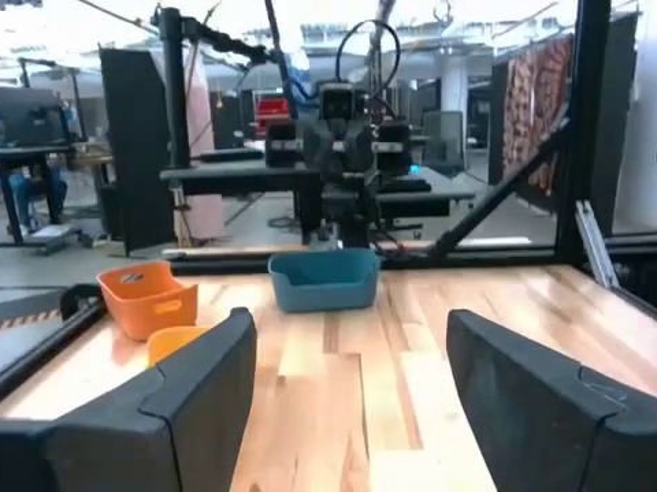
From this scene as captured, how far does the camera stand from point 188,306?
21.86 inches

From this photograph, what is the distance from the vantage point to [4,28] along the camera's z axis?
4.650 metres

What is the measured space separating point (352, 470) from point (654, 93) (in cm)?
427.4

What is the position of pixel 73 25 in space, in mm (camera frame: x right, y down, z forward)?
(-2829, -2446, 4783)

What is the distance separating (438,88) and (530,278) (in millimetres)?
4833

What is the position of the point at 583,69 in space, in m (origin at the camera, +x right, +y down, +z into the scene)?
(0.379, -0.264, 0.670)

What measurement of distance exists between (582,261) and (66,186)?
16.048 feet

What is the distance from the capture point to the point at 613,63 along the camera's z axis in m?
3.468

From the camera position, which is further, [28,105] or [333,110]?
[28,105]

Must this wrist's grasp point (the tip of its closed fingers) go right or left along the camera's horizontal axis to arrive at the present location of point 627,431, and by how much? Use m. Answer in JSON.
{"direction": "right", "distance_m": 0.031}

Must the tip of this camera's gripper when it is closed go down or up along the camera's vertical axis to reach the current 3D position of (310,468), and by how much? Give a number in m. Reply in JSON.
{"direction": "down", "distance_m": 0.148}

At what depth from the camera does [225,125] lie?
14.810ft

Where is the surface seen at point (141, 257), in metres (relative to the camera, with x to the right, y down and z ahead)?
(-1.625, 0.101, 3.783)

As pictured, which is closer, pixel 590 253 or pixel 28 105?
pixel 590 253

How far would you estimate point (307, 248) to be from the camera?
863 mm

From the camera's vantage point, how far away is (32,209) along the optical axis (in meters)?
4.423

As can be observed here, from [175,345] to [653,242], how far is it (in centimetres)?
79.0

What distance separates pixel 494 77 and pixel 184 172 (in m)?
4.973

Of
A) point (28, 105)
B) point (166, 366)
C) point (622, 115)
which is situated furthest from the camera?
point (28, 105)

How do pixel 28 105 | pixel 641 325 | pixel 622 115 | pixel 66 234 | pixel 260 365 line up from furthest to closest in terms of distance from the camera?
pixel 66 234, pixel 28 105, pixel 622 115, pixel 641 325, pixel 260 365

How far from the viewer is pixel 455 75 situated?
5082 millimetres

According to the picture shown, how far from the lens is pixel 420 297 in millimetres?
644

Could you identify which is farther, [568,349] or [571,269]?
[571,269]

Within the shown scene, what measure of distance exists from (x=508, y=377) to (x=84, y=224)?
5276 mm

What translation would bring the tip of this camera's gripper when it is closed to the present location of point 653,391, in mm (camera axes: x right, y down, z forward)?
(290, 113, 300)

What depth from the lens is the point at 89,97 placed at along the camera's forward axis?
15.508 ft

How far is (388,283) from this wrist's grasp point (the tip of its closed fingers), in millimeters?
603
